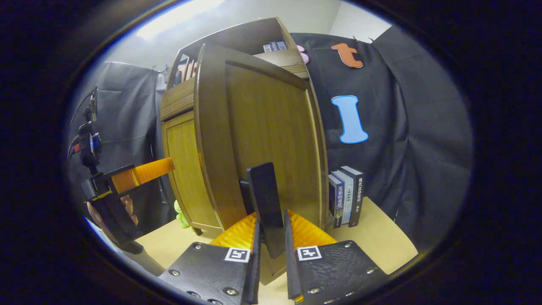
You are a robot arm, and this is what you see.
the surface at 193,205/the surface at 333,93 farther from lens: the surface at 333,93
farther of the surface at 242,86 and the surface at 304,91: the surface at 304,91
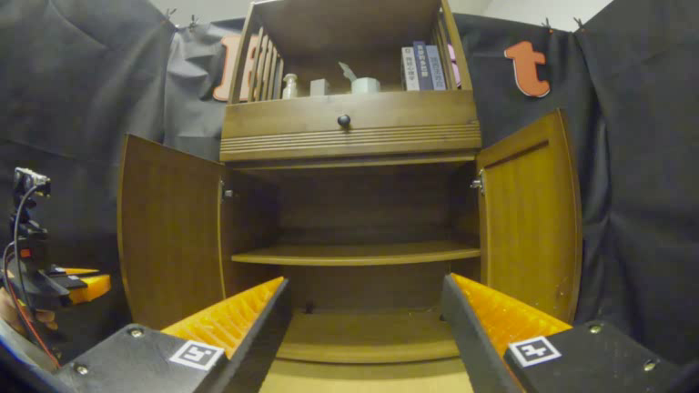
the surface at 486,164/the surface at 587,265 farther from lens: the surface at 587,265
farther of the surface at 196,327 and the surface at 453,248: the surface at 453,248
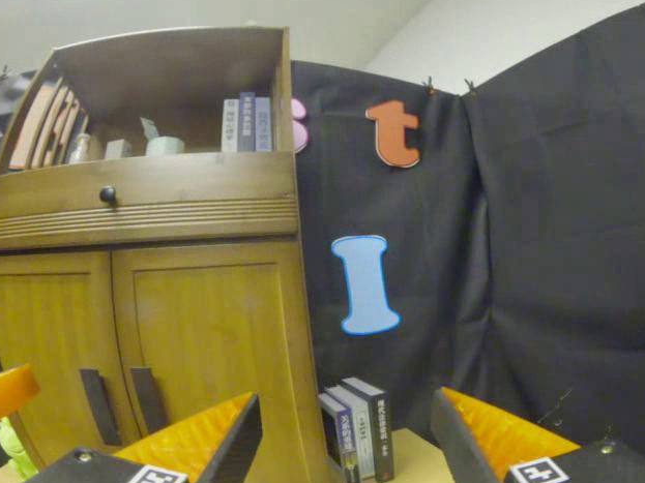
the surface at 480,361/the surface at 104,124 farther from lens: the surface at 480,361
farther of the surface at 621,216 and the surface at 481,234: the surface at 481,234
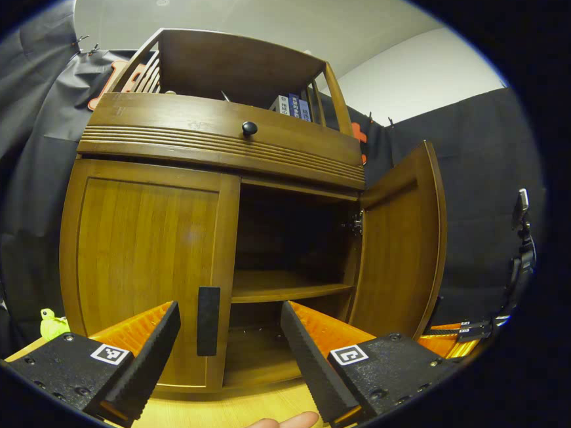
the surface at 365,122/the surface at 176,122 farther from lens: the surface at 365,122
farther of the surface at 186,261 and the surface at 255,163: the surface at 255,163
